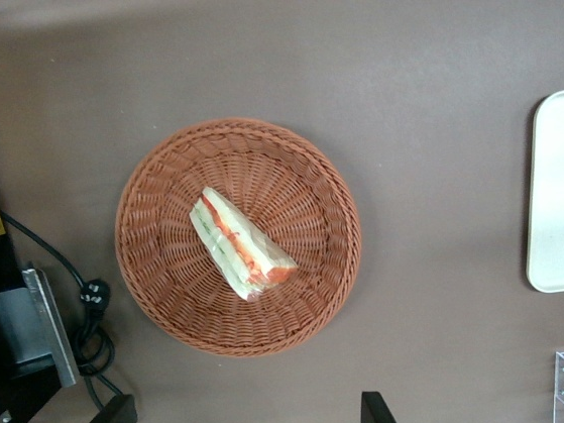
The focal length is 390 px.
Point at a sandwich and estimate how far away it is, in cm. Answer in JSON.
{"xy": [248, 259], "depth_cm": 43.2}
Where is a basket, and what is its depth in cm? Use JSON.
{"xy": [266, 169], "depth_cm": 48.8}
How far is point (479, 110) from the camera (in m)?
0.500
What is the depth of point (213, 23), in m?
0.469
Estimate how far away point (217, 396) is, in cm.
57.3
